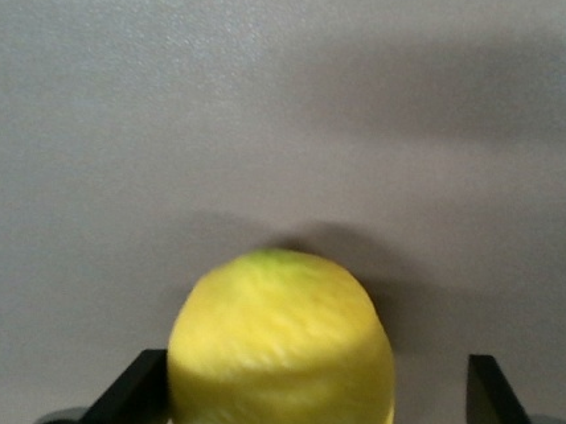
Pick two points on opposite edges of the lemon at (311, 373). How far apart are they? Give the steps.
Physical span ≈ 6.0 cm
Edge pixels: (168, 373), (393, 373)
Apparent span = 393 - 168 = 225 px
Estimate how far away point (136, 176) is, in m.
0.166
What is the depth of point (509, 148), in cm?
15.7
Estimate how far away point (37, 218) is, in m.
0.172
